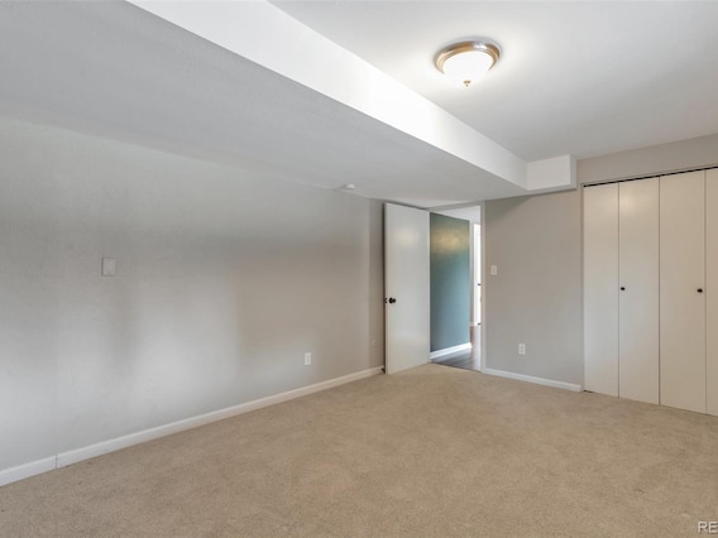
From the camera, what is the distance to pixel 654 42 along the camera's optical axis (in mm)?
1819

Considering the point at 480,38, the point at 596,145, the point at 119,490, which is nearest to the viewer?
the point at 480,38

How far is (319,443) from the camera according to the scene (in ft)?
8.86

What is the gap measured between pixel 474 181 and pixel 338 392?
2500 mm

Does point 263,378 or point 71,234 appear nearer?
point 71,234

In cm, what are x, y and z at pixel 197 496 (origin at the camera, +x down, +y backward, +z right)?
(124, -209, -87)

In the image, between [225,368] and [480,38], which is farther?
[225,368]

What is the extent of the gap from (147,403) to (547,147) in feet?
12.9

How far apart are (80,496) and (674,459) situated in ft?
11.7

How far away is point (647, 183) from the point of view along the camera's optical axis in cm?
340

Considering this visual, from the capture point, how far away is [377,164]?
303cm

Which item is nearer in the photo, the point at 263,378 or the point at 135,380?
the point at 135,380

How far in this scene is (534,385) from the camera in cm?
400

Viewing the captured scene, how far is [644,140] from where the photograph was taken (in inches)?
126

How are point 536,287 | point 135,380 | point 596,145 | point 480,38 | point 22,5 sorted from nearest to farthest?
point 22,5, point 480,38, point 135,380, point 596,145, point 536,287

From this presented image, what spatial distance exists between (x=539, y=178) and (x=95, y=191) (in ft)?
12.6

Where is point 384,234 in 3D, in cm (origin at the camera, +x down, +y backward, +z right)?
(-43, -463, 33)

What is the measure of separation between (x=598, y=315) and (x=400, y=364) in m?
2.27

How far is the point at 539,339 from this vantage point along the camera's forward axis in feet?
13.4

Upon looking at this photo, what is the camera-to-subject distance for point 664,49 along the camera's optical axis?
1.88 m

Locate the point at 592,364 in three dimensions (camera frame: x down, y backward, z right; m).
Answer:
(0.97, -3.74, 2.38)

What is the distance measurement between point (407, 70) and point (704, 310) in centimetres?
323

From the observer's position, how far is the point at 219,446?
2698 mm
